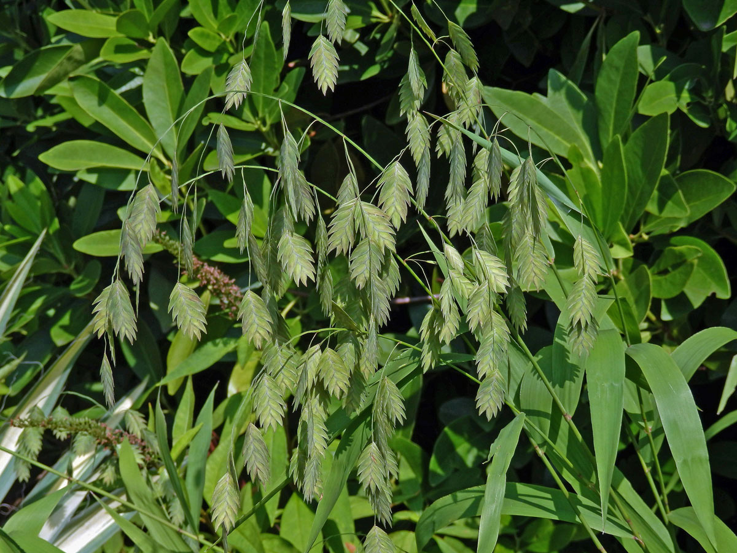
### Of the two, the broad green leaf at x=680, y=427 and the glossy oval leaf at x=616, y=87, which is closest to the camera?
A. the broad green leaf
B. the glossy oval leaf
A

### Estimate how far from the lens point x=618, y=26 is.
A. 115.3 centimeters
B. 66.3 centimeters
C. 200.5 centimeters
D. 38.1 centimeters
B

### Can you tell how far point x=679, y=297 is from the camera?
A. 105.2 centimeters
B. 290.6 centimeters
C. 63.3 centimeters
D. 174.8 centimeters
C

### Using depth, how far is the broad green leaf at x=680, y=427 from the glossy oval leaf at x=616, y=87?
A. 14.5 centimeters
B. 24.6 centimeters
B

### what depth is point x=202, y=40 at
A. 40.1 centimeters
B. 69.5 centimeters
B

